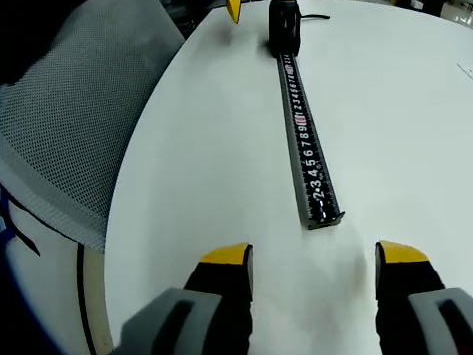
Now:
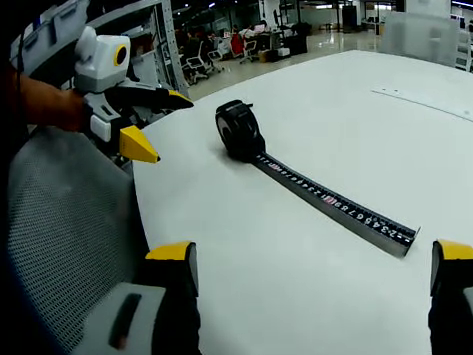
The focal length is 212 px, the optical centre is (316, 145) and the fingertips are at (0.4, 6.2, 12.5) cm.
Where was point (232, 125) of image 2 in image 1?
[278, 15]
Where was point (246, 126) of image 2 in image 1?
[283, 20]
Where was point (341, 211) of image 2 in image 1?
[296, 136]
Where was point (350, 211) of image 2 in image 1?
[305, 141]
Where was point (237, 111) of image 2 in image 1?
[290, 6]
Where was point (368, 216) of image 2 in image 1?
[315, 158]
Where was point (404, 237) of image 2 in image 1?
[323, 208]
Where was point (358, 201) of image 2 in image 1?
[323, 141]
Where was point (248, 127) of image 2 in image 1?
[284, 22]
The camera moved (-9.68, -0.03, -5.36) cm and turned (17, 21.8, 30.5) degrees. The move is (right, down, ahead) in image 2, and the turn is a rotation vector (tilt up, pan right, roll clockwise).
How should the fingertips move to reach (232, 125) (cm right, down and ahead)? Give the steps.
Match in image 1: (278, 15)
Lens distortion: too large to triangulate
Depth ~ 29.3 cm
Right of the camera ~ -12.3 cm
Down from the camera ~ -2.9 cm
Offset = (right, down, depth) - fingertips = (-12.3, -2.9, 29.3) - (0.4, 6.2, 12.5) = (-12.7, -9.1, 16.8) cm
If I closed now, would that point be between the fingertips? no
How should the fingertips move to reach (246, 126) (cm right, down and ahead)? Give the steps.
Match in image 1: (283, 20)
Lens distortion: too large to triangulate
Depth ~ 29.9 cm
Right of the camera ~ -10.2 cm
Down from the camera ~ -2.8 cm
Offset = (right, down, depth) - fingertips = (-10.2, -2.8, 29.9) - (0.4, 6.2, 12.5) = (-10.6, -9.0, 17.4) cm
If I closed now, would that point be between the fingertips? no
